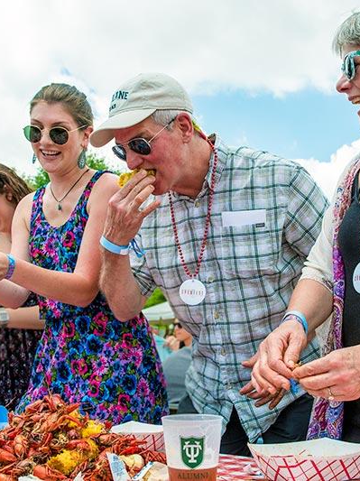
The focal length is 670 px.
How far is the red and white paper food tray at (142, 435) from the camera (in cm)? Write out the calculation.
Edge pixels: (110, 431), (164, 438)
True size ≈ 15.4 cm
Apparent size = √((164 − 110)² + (438 − 431)²) = 54 px
Distance from the camera = focal length × true size ÷ apparent size = 670 × 15.4 ÷ 54 = 191.1 cm
